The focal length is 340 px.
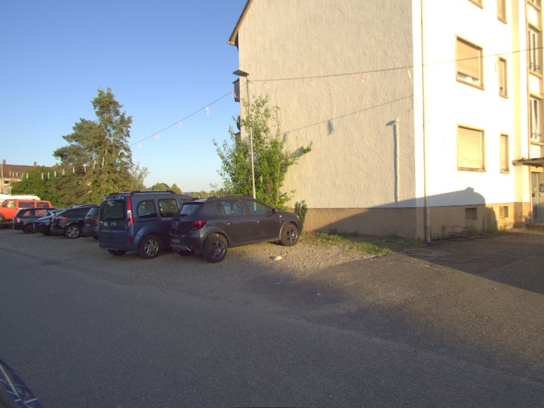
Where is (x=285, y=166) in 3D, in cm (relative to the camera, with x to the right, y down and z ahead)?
(55, -149, 1369)

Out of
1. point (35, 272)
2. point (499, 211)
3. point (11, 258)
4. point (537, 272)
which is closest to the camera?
point (537, 272)

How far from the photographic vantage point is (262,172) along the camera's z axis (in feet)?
41.9

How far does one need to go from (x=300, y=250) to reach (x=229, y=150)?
243 inches

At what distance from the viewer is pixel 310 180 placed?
1308 centimetres

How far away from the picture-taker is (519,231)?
1156 cm

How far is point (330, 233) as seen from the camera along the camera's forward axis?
12.1 meters

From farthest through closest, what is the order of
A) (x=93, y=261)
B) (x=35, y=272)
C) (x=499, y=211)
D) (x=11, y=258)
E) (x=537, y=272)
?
(x=499, y=211)
(x=11, y=258)
(x=93, y=261)
(x=35, y=272)
(x=537, y=272)

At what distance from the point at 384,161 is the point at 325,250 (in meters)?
3.49

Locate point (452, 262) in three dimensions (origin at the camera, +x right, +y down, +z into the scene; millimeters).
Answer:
(3498, 1105, 6590)

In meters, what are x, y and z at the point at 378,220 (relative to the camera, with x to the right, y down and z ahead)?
(3.32, 0.50, 10.55)

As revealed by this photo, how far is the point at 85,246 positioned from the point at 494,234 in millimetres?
14266

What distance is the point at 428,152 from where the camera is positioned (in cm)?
955

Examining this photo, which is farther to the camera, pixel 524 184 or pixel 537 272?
pixel 524 184

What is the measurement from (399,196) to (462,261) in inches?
135

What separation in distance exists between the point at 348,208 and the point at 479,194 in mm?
4406

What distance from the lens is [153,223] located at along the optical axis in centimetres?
936

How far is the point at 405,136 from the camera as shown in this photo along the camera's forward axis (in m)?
9.69

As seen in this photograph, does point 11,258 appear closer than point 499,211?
Yes

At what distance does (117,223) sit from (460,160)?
1040 cm

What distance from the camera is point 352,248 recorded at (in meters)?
8.98

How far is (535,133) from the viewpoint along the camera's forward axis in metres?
14.0
